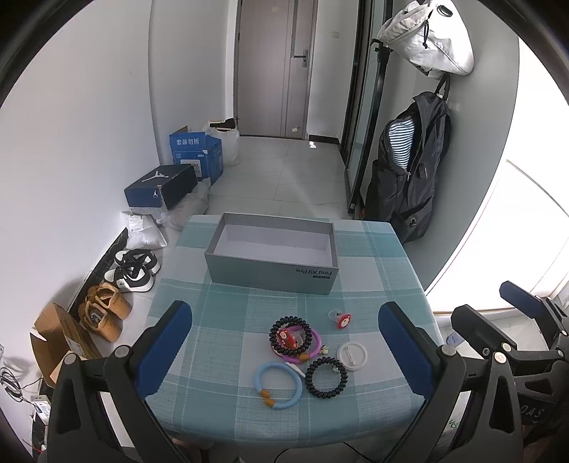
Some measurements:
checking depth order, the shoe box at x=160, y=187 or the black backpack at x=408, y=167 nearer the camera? Closer: the black backpack
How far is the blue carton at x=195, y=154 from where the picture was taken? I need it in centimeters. The camera is 123.6 centimeters from the blue carton at x=195, y=154.
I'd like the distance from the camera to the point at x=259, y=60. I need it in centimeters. About 174.1 centimeters.
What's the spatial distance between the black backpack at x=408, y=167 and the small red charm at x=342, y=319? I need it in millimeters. 443 millimeters or so.
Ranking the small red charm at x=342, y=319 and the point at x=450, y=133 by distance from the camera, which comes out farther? The point at x=450, y=133.
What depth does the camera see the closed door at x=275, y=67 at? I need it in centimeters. The camera is 179.6 centimeters from the closed door at x=275, y=67.
